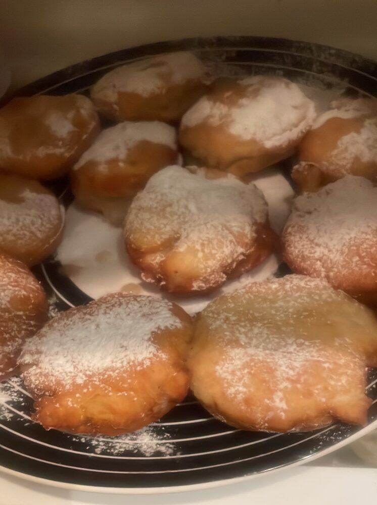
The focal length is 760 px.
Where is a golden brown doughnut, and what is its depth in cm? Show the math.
Pixel: (108, 364)
Edge pixels: (32, 393), (191, 331)
Apparent size = sqrt((191 - 32)^2 + (393 - 331)^2) = 171 px
True size ≈ 8.0 cm
Depth = focal length * true size / apparent size = 760 * 8.0 / 171 = 35.6 cm
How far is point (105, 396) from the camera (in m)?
0.35
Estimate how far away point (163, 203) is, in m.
0.41
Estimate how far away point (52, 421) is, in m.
0.35
